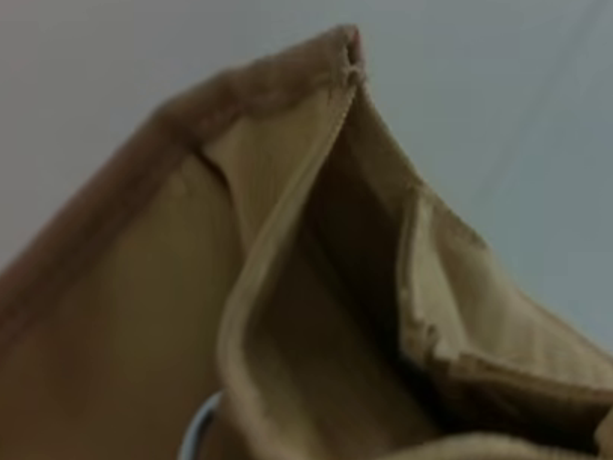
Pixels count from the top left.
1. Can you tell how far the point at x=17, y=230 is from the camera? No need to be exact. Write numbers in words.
fifty-five centimetres
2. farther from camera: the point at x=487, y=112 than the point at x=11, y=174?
yes
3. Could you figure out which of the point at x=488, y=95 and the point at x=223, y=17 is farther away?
the point at x=488, y=95
